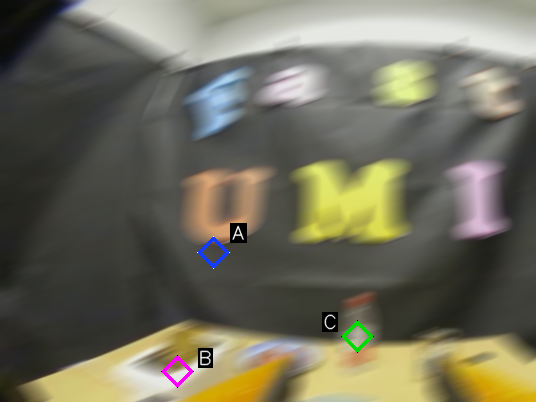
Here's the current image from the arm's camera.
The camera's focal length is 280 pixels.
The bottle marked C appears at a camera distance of 20.6 inches.
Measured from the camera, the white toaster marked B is 12.6 inches away.
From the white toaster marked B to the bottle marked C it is 16.0 inches.
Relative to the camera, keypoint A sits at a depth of 40.7 inches.
